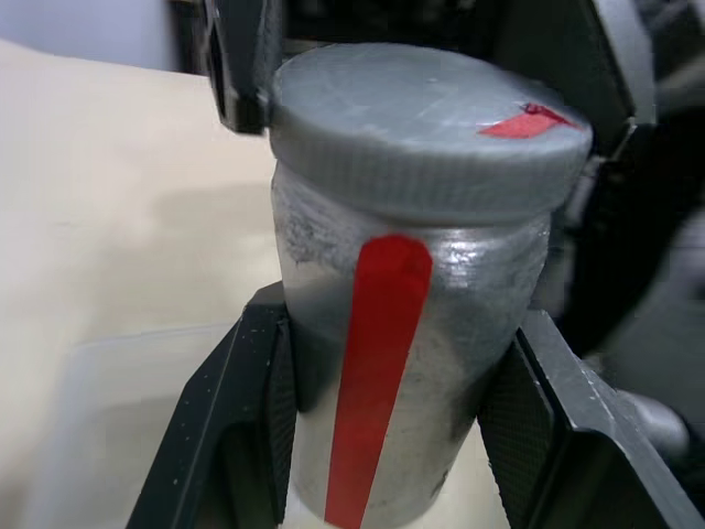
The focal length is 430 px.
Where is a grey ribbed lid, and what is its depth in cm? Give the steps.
Pixel: (416, 98)
Edges: (273, 112), (584, 158)
Size in pixels = sqrt((584 - 273)^2 + (158 - 112)^2) = 314 px
Physical size: about 4.2 cm
Distance from the camera = focal length * physical size / size in pixels = 430 * 4.2 / 314 = 5.8 cm
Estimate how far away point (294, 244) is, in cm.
6.2
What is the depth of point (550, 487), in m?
0.060
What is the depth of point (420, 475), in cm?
8.2
